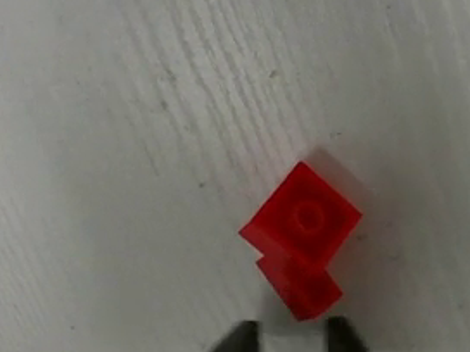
A grasp on the tiny red brick at (304, 221) requires a jaw opening of about 1.7 cm.
The estimated depth of the tiny red brick at (304, 221) from the camera is 13.4 cm.
